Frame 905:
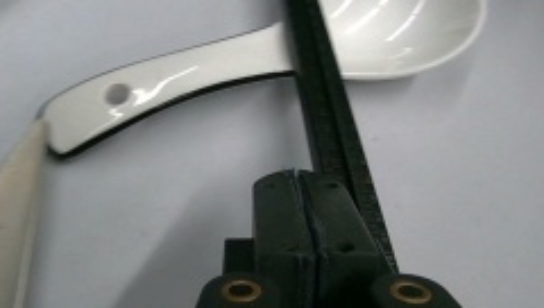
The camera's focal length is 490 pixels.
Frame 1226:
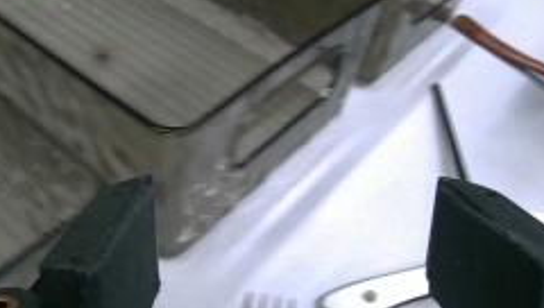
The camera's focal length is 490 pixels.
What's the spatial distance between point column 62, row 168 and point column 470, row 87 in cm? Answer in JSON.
{"result_cm": 26.7}
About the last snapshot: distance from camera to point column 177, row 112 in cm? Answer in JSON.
{"result_cm": 27.5}
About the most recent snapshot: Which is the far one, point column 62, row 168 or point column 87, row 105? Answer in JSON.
{"result": "point column 62, row 168"}
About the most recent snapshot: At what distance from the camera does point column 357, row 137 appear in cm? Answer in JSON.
{"result_cm": 28.7}
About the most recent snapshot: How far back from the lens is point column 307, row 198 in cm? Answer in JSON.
{"result_cm": 24.8}
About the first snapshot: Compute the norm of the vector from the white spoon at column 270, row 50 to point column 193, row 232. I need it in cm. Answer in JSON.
{"result_cm": 5.4}
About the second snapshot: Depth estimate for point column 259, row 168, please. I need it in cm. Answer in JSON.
{"result_cm": 23.2}
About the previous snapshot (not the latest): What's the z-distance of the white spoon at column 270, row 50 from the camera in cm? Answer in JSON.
{"result_cm": 13.8}
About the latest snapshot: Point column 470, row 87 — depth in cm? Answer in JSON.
{"result_cm": 34.4}
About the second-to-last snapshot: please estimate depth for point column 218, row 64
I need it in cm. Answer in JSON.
{"result_cm": 13.0}
